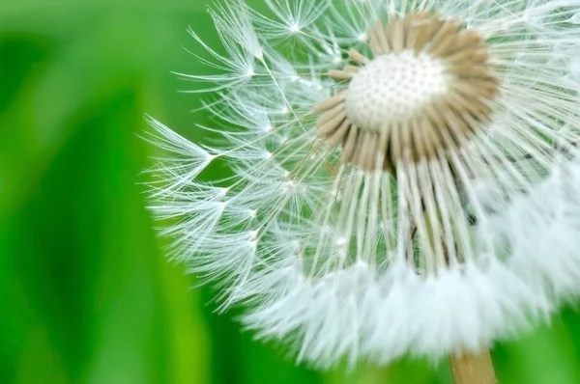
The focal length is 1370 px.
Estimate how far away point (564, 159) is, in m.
0.112
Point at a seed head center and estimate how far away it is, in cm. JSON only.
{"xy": [393, 88], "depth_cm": 11.0}
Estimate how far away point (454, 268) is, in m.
0.109
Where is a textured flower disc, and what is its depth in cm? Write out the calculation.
Pixel: (409, 92)
Edges: (330, 146), (484, 43)
Size in the image = √((484 - 330)² + (146 - 43)²) = 185 px
Physical size ≈ 1.5 cm
Depth = focal length × physical size / size in the image = 1370 × 1.5 / 185 = 11.1 cm
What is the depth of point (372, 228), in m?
0.115
